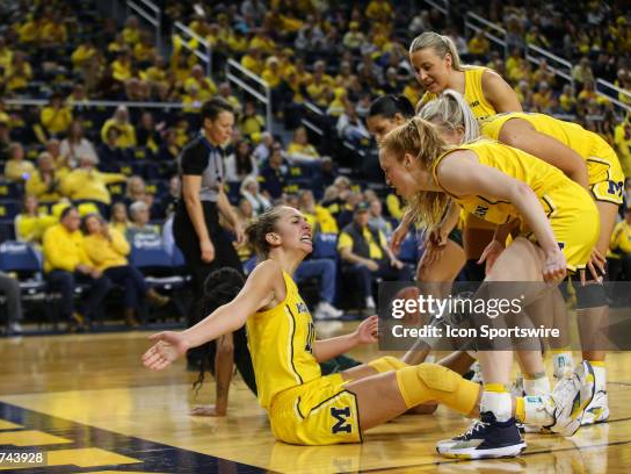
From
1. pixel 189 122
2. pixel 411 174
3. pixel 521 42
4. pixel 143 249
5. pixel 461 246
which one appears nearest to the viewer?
pixel 411 174

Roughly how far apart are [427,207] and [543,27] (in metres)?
14.9

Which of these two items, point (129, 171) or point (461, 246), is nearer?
point (461, 246)

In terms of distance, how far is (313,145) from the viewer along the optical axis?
16.9 m

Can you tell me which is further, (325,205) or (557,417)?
(325,205)

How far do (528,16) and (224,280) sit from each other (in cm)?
1456

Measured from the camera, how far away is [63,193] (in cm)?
1276

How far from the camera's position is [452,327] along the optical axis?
15.4 feet

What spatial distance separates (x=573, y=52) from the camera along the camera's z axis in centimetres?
1774

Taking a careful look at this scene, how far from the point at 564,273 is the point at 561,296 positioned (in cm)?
103

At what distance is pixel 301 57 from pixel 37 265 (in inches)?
312

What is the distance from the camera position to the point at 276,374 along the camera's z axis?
4699 millimetres

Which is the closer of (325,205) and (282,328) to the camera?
(282,328)

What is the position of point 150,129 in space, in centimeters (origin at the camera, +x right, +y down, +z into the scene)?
(-208, -135, 1478)

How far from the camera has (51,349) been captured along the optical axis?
9.59 metres

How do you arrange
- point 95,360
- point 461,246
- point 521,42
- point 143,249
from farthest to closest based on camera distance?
point 521,42 → point 143,249 → point 95,360 → point 461,246

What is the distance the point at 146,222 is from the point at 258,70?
19.4 feet

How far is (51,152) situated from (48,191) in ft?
2.43

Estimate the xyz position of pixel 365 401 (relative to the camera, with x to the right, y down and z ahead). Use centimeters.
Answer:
(20, 63, 454)

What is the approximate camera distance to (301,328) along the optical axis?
4781 mm

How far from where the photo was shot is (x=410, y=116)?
19.1 feet

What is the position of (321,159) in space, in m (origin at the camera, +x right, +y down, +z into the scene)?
(0.08, -1.02, 15.55)

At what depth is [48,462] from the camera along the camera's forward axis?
4.32 metres
